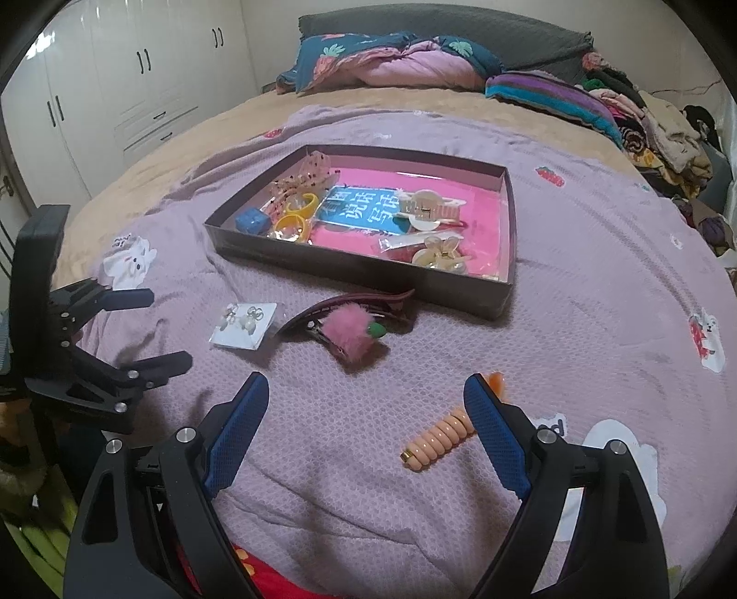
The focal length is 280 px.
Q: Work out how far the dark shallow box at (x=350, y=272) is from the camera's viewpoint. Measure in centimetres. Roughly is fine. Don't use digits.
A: twenty-three centimetres
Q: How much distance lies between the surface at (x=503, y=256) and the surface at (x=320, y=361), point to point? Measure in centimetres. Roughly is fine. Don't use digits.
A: eighteen centimetres
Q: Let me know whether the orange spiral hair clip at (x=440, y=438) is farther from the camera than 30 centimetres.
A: no
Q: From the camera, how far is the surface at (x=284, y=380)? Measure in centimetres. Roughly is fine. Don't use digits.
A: nineteen centimetres
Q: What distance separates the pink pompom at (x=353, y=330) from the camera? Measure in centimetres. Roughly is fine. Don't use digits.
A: eighteen centimetres
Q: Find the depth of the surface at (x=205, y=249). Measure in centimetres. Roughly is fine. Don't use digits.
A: twenty-nine centimetres
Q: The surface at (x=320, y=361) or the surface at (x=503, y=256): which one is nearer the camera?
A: the surface at (x=320, y=361)
